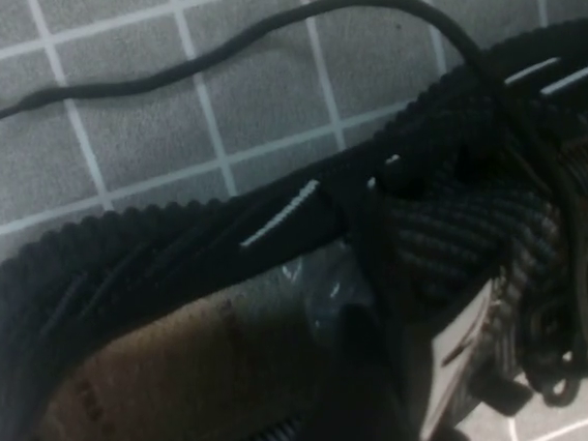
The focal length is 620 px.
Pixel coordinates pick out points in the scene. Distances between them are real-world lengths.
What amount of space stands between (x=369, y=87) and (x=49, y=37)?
100mm

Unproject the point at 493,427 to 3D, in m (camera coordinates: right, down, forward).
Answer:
(0.078, 0.081, 0.247)

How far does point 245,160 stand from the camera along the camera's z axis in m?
0.202

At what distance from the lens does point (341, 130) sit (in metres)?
0.208

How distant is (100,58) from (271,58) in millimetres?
52

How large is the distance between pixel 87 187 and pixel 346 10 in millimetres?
99

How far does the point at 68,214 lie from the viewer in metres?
0.191

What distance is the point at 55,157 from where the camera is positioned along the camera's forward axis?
18.8 centimetres

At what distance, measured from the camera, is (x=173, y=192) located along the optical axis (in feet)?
0.650

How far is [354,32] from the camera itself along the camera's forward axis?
0.203m

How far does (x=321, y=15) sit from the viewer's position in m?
0.200

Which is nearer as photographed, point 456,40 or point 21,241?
point 21,241

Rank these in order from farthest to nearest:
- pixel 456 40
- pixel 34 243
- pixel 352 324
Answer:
pixel 456 40
pixel 34 243
pixel 352 324

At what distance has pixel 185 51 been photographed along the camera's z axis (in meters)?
0.191

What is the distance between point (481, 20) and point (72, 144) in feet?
0.457

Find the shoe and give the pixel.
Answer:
(210,269)

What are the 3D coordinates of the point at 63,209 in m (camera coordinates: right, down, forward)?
(-0.071, -0.003, 0.191)

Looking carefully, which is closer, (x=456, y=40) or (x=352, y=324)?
(x=352, y=324)
